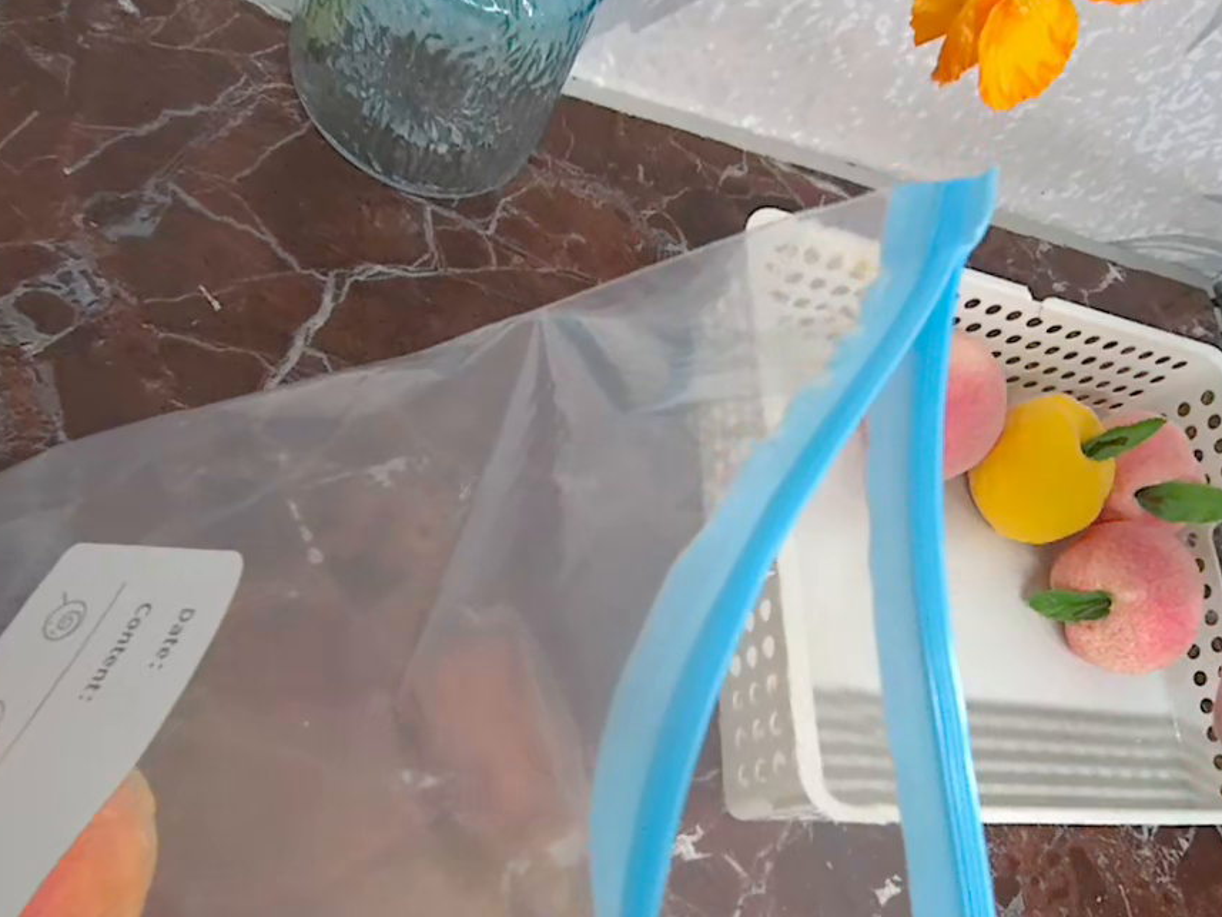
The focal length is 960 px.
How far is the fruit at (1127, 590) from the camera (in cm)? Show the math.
Physical span ~ 7.9 cm
Edges: (1107, 522), (1151, 672)
Span in the image = sqrt((1151 - 1107)**2 + (672 - 522)**2) = 156 px
Distance = focal length * physical span / span in the image = 960 * 7.9 / 156 = 48.6 cm
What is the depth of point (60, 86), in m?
0.402
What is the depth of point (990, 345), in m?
0.543
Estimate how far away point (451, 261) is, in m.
0.458
